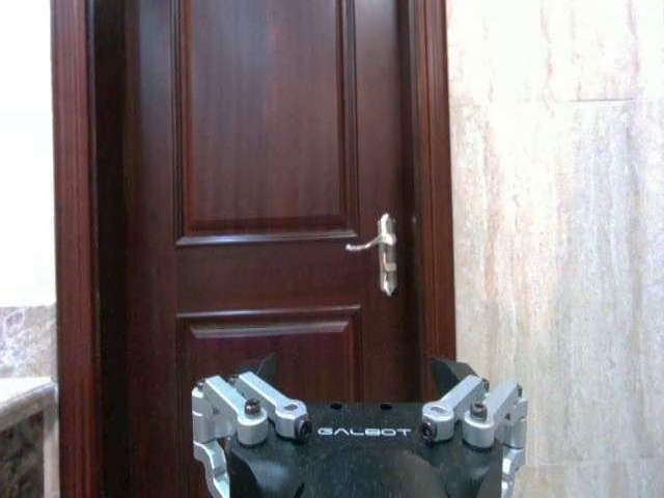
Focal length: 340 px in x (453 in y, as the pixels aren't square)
* **depth reading for the metal handle seen at (383, 249):** 0.807 m
* **range to the point at (336, 319):** 0.815 m
* **camera-to-point at (110, 162) distance:** 0.759 m
